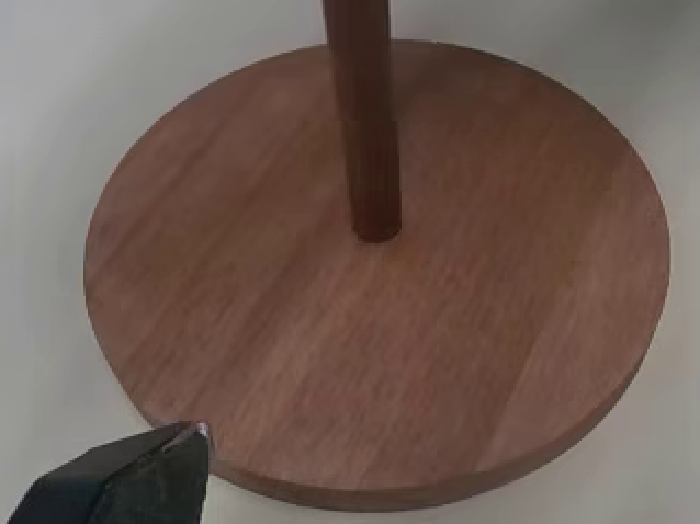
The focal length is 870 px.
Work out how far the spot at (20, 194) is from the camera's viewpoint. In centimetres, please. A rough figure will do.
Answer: Close to 25 centimetres.
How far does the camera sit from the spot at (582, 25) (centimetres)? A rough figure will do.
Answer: That's 28 centimetres.
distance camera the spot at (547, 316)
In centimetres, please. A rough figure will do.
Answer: Maybe 19 centimetres.
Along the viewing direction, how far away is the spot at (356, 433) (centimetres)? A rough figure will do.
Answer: 17 centimetres, roughly.
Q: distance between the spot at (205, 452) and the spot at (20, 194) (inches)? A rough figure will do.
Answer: approx 7 inches
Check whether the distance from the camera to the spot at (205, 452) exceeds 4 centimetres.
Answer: yep
